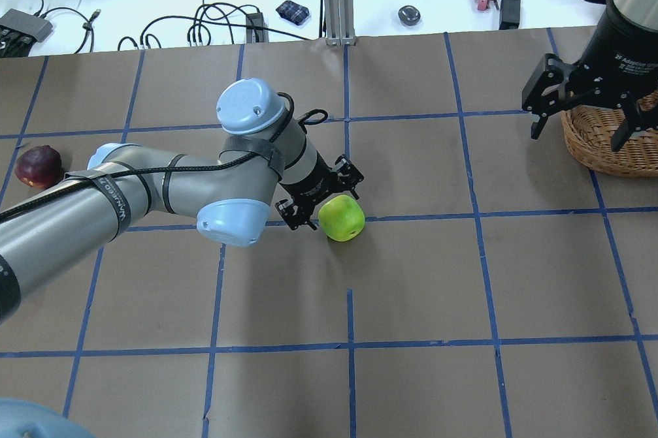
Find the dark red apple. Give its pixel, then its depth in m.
(40, 166), 0.899 m
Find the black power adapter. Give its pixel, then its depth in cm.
(510, 4), 117.4 cm
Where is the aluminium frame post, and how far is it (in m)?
(338, 8), 0.974 m
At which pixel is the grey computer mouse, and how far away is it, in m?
(409, 15), 1.189 m
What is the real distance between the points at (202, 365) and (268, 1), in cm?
98.1
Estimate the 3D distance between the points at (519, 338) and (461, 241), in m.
0.197
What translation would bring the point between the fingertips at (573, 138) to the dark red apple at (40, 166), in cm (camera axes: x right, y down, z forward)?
-86.8, -1.3, 35.3
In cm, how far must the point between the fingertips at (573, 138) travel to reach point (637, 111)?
8.1
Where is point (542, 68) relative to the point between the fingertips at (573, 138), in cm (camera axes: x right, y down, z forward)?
-6.8, -5.8, -7.1
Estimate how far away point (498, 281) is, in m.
0.823
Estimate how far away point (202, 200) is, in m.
0.525
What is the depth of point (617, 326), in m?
0.775
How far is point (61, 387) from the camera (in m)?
0.782
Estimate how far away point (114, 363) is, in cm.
79.7
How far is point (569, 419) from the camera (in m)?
0.722
